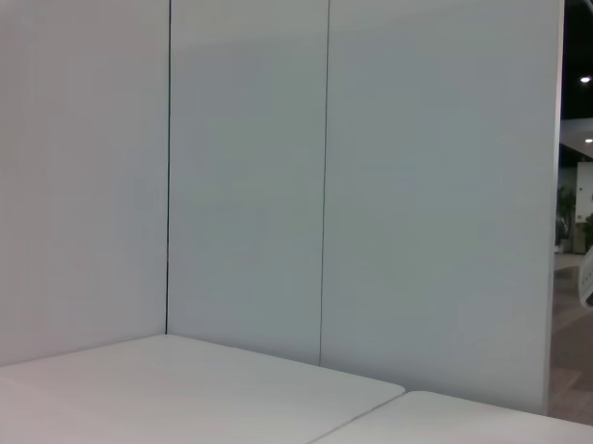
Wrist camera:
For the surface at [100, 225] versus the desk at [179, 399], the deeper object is the surface at [100, 225].
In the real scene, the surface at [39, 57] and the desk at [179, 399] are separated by 65 centimetres, point to point.
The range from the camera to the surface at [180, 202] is 126 centimetres.
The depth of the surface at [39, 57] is 105 centimetres.
